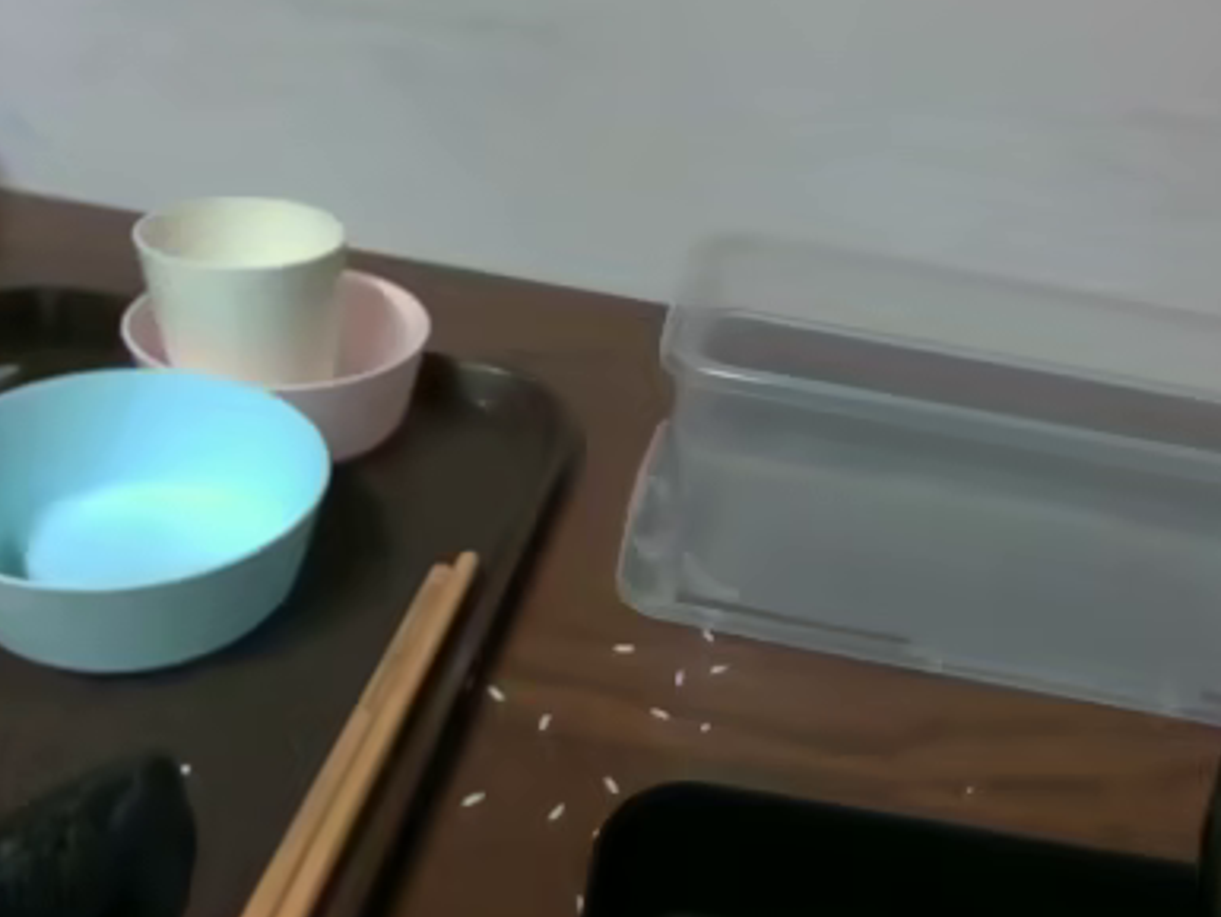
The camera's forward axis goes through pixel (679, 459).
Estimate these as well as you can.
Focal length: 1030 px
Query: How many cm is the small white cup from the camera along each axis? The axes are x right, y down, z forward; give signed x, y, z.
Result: (-16.5, -4.9, 37.4)
